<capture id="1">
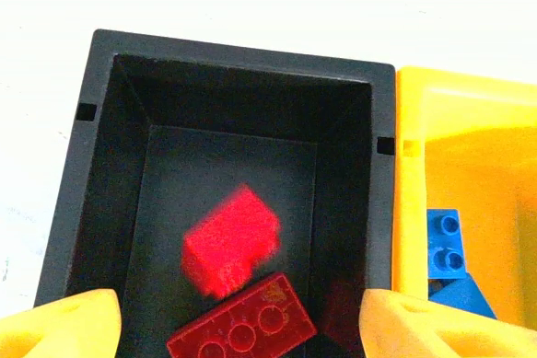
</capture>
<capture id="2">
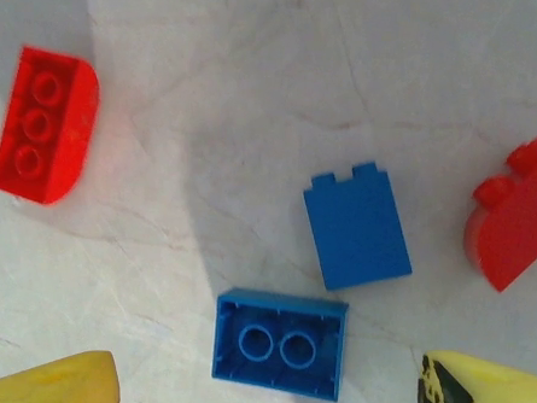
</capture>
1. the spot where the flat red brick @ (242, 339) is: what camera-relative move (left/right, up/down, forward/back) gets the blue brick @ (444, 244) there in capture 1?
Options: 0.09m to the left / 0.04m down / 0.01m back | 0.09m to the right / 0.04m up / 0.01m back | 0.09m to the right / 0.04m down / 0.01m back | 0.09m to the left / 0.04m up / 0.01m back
0.09m to the left / 0.04m down / 0.01m back
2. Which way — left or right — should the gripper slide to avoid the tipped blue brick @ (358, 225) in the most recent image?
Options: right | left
left
